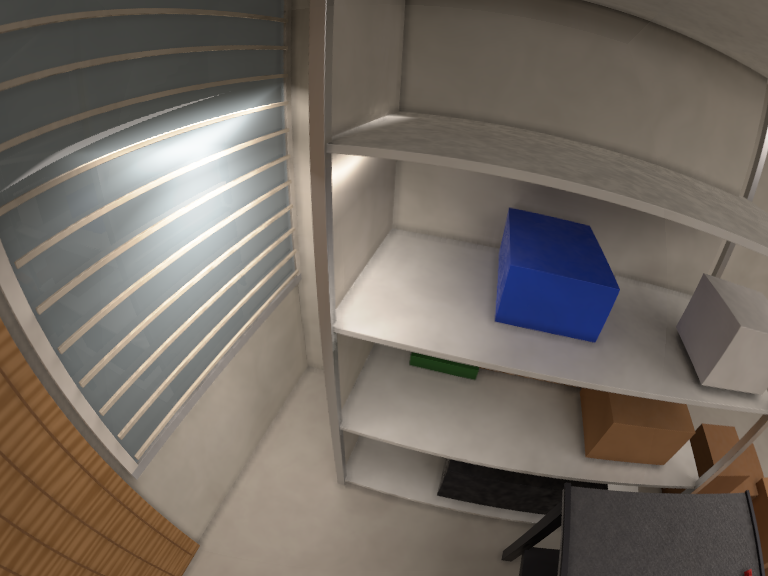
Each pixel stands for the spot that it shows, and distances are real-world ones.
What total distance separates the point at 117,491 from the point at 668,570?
80.08 inches

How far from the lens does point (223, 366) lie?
1556mm

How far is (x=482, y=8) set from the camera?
114.0 centimetres

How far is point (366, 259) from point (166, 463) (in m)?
1.271

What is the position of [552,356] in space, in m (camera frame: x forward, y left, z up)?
(1.107, -0.565, -0.230)

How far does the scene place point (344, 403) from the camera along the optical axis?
1.638m

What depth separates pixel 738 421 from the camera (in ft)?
6.687

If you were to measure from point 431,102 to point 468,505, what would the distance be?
2080 mm

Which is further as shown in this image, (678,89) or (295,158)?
(295,158)

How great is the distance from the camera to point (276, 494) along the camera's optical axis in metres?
1.800

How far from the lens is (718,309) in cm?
91.4

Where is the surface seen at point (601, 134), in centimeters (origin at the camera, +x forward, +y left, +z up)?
(126.9, -94.2, 66.5)

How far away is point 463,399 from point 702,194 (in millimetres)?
1404

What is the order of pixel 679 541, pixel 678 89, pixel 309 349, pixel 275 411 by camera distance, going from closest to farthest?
pixel 679 541 < pixel 678 89 < pixel 275 411 < pixel 309 349

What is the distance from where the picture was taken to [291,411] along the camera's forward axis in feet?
7.597

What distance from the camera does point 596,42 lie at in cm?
106.2

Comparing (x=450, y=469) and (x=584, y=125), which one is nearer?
(x=584, y=125)

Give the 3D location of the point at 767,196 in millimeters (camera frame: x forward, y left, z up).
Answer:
(1761, -3301, 788)

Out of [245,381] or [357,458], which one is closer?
[245,381]

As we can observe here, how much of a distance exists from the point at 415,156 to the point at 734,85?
5.287ft

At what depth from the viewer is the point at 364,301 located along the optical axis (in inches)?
51.89

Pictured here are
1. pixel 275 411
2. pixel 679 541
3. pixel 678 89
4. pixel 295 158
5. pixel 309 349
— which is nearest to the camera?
pixel 679 541

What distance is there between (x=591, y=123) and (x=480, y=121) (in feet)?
1.630
